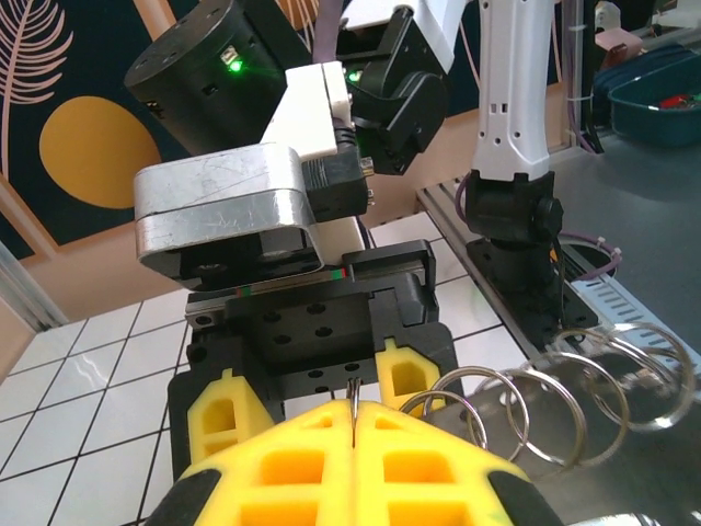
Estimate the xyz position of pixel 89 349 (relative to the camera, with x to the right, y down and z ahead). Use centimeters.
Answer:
(-39.5, 12.7, 65.4)

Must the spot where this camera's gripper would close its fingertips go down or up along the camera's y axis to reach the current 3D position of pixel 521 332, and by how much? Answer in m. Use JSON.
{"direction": "down", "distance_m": 0.036}

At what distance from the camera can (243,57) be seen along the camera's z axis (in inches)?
6.62

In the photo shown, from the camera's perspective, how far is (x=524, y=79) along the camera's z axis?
372 millimetres

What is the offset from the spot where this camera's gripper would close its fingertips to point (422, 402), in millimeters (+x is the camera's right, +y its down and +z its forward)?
(22, 9, 42)

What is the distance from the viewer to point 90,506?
1.395 ft

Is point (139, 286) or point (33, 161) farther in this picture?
point (139, 286)

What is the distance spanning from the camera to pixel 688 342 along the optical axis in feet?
1.29

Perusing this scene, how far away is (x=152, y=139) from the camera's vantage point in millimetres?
678

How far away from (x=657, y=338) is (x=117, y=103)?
2.455 feet

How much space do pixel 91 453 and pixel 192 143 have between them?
1.502 feet

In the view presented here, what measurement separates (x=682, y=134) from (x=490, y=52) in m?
0.45

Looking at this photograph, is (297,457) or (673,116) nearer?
(297,457)

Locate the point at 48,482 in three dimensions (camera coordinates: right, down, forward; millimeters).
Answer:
(-324, 235, 464)

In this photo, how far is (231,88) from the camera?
16.7cm

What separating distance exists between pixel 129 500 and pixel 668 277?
59.9 centimetres

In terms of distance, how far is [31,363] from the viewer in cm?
66.8

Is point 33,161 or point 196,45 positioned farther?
point 33,161

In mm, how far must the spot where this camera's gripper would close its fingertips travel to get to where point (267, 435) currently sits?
24

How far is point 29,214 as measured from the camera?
0.71 m

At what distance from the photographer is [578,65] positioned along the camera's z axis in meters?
0.67

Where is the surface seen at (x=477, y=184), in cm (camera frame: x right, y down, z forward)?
(12.9, -8.1, 43.4)

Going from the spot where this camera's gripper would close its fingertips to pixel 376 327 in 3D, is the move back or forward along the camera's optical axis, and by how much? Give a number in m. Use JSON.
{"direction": "forward", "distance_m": 0.052}

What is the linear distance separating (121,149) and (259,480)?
0.74 m

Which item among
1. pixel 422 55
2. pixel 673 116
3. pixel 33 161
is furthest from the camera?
pixel 33 161

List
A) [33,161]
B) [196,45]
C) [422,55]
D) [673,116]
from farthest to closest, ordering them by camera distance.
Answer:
[33,161], [673,116], [422,55], [196,45]

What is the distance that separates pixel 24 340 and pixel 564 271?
87.1cm
